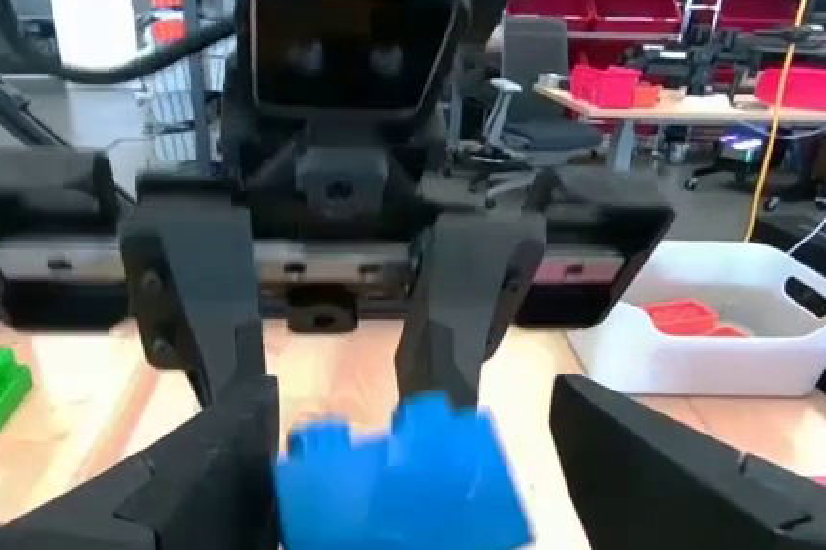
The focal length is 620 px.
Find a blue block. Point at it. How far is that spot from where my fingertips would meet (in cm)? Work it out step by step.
Where the fingertips would meet: at (414, 400), depth ≈ 10.9 cm
Blue block: at (397, 503), depth ≈ 7.9 cm
Forward = object depth − fingertip depth = 7.9 − 10.9 = -3.0 cm
Right of the fingertips ≈ -0.5 cm
Down from the fingertips ≈ 0.8 cm
Straight-line distance = √(forward² + right² + down²) = √((-3.0)² + (-0.5)² + 0.8²) = 3.1 cm
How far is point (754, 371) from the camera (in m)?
0.446
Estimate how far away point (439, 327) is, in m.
0.137
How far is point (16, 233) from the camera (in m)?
0.152
